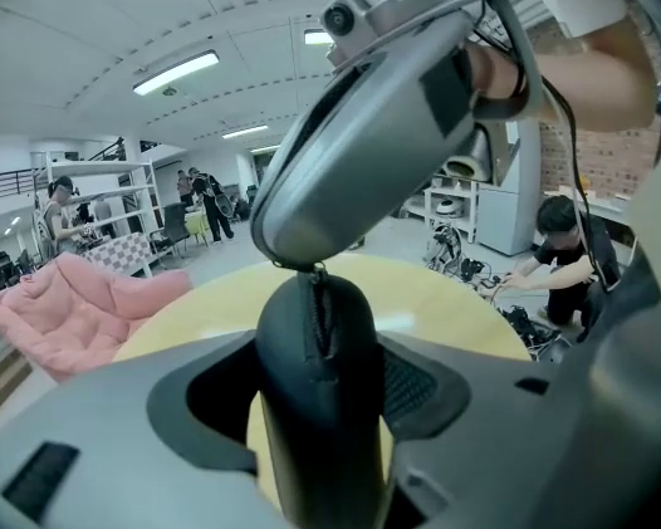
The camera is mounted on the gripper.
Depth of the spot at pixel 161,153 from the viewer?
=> The spot at pixel 161,153 is at a depth of 3.45 meters.
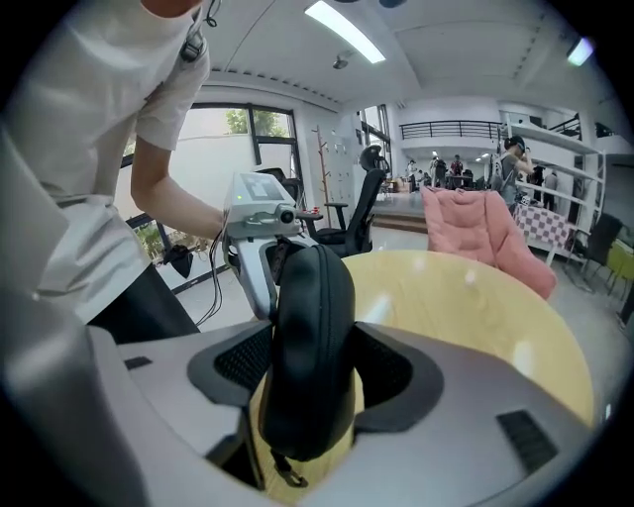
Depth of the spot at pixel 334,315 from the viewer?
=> The spot at pixel 334,315 is at a depth of 0.09 meters.
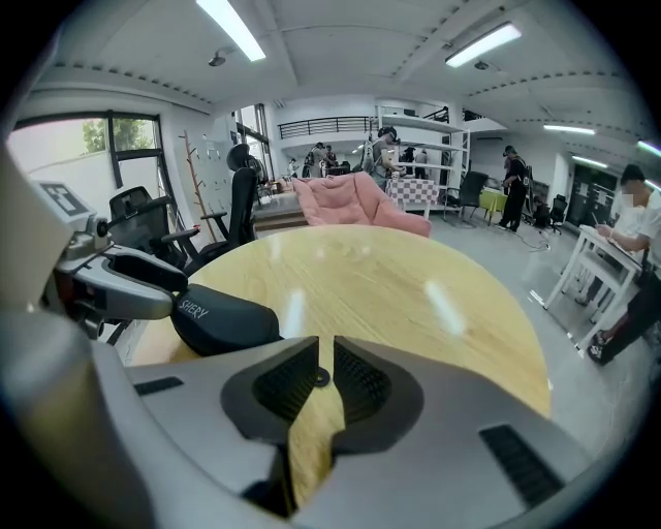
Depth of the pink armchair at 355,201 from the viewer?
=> The pink armchair at 355,201 is at a depth of 1.12 meters.
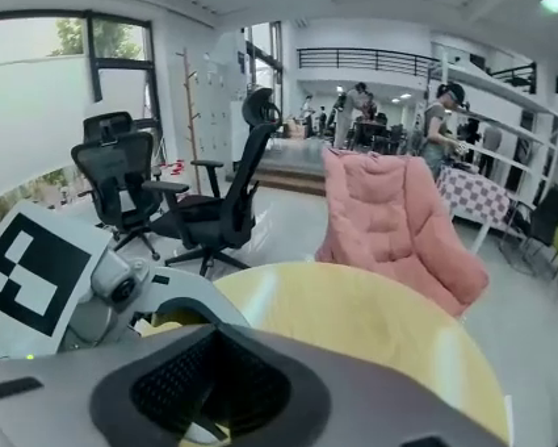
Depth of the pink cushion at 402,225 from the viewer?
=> The pink cushion at 402,225 is at a depth of 1.00 meters.
